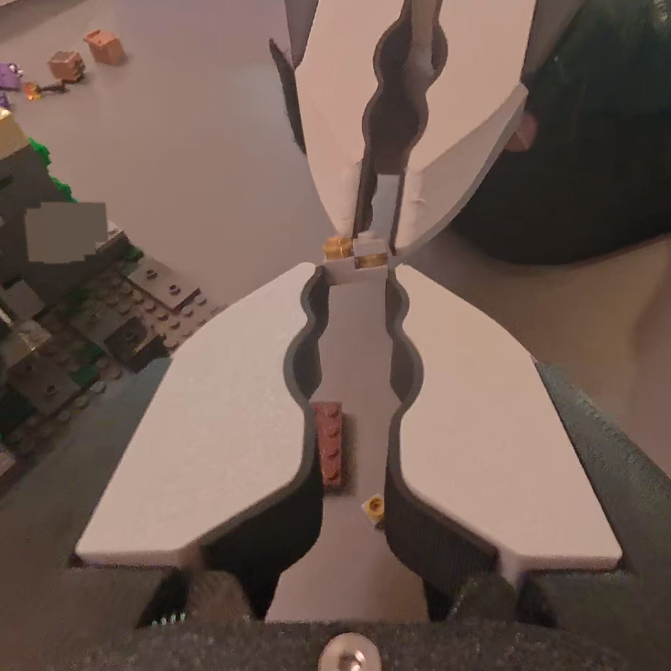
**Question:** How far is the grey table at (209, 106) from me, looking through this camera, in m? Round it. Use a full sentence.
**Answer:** The z-distance from the camera to the grey table at (209, 106) is 0.34m.

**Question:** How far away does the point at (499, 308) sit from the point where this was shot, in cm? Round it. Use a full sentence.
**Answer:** From the lens, the point at (499, 308) is about 23cm away.

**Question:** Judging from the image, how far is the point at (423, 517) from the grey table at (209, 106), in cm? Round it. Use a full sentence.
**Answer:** Going straight from the point at (423, 517) to the grey table at (209, 106) covers 34cm.

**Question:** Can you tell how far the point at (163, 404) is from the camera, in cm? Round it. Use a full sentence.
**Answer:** Relative to the camera, the point at (163, 404) sits at a depth of 9cm.

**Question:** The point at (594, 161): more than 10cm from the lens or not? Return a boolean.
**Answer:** true

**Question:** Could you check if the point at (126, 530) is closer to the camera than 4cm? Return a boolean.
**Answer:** false

